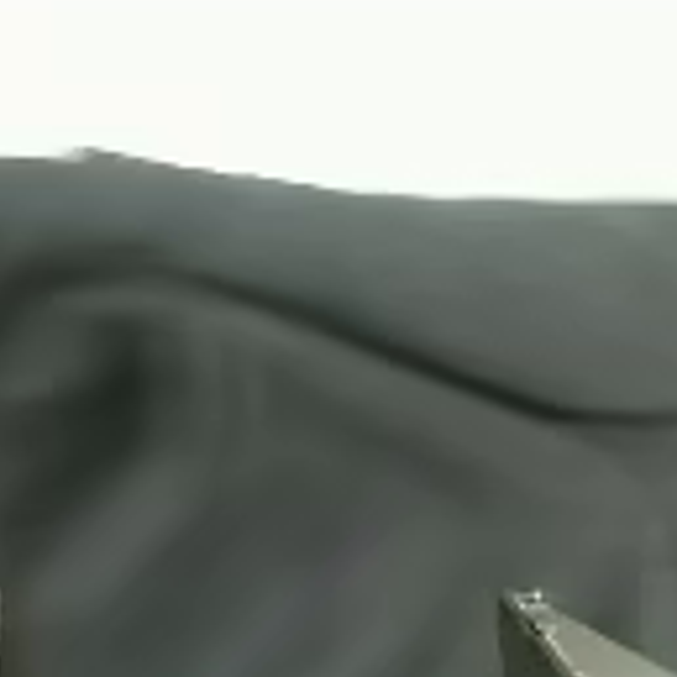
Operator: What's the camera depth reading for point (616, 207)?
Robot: Judging by eye, point (616, 207) is 30.5 centimeters from the camera.
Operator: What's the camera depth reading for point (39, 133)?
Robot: Judging by eye, point (39, 133) is 21.8 centimeters from the camera.
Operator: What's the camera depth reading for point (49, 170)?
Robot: Judging by eye, point (49, 170) is 22.2 centimeters from the camera.
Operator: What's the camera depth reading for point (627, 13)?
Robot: Judging by eye, point (627, 13) is 29.2 centimeters from the camera.
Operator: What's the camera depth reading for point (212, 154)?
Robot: Judging by eye, point (212, 154) is 24.0 centimeters from the camera.
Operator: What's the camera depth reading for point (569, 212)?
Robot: Judging by eye, point (569, 212) is 30.1 centimeters from the camera.
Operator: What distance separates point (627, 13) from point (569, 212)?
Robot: The straight-line distance between point (627, 13) and point (569, 212) is 4.5 centimeters.
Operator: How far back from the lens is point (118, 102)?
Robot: Judging by eye, point (118, 102) is 22.5 centimeters from the camera.
